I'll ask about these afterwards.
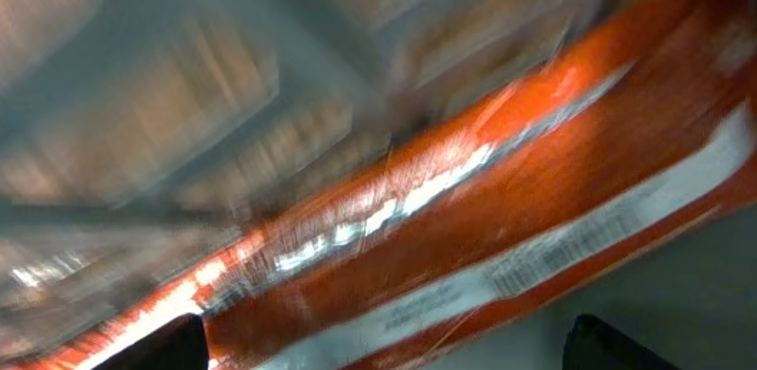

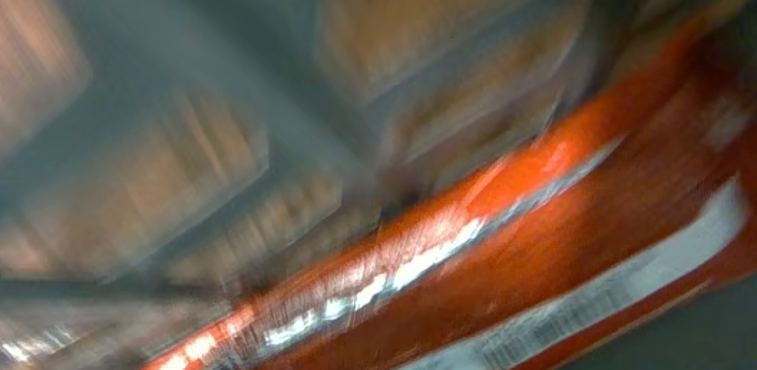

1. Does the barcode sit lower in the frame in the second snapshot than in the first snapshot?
Yes
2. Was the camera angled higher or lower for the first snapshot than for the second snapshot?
Lower
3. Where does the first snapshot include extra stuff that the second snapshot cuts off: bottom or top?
Bottom
